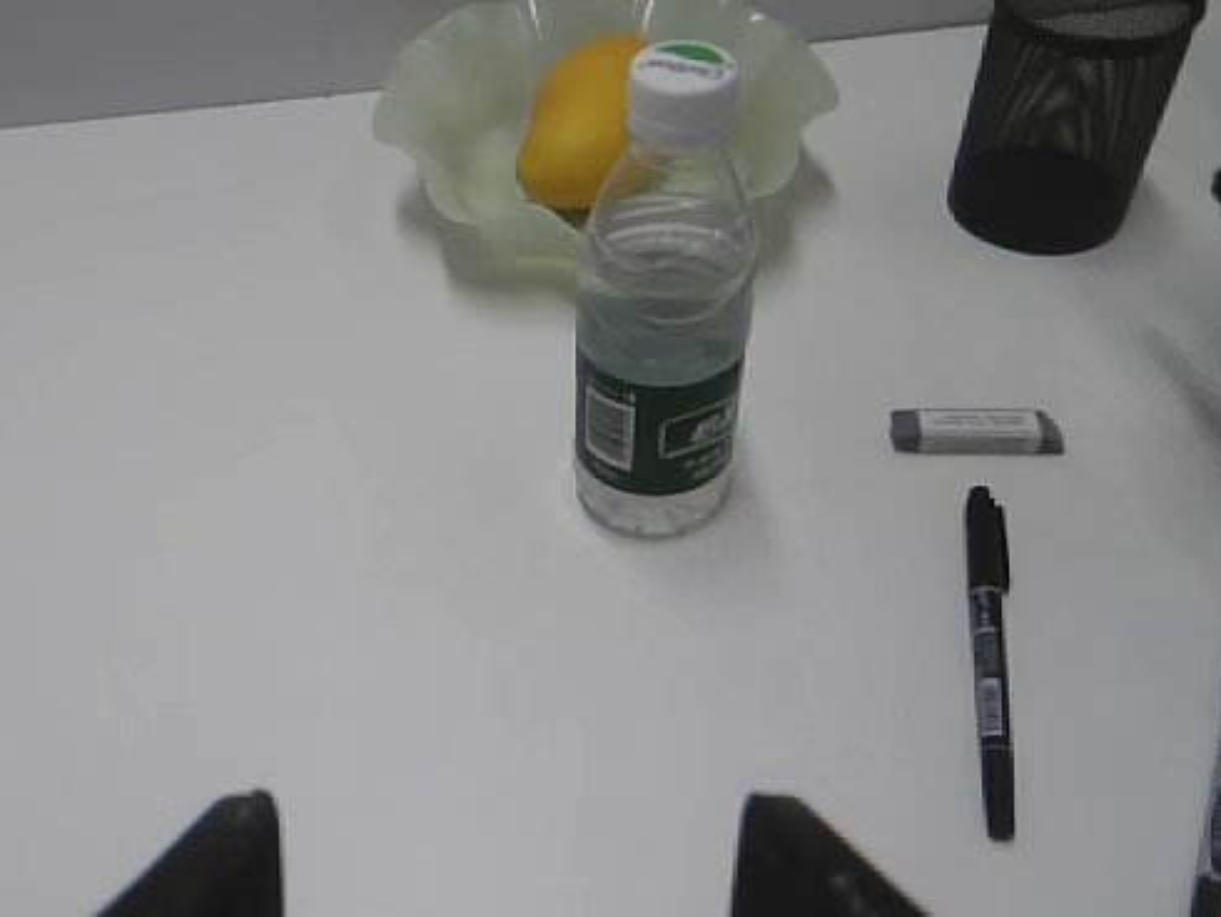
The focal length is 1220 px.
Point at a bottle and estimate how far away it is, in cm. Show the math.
Pixel: (671, 242)
Edges: (579, 285), (750, 292)
Apparent span = √((750 − 579)² + (292 − 285)²) = 171 px
Real span ≈ 5.3 cm
Depth = focal length × real span ÷ apparent span = 1220 × 5.3 ÷ 171 = 37.8 cm
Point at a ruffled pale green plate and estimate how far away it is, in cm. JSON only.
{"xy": [457, 98], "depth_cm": 61.4}
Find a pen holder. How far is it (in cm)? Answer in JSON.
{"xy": [1077, 76], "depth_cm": 49.0}
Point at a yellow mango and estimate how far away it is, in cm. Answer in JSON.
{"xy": [571, 143], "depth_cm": 55.6}
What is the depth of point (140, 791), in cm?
40.0
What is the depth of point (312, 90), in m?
0.69
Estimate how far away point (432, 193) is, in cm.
53.1
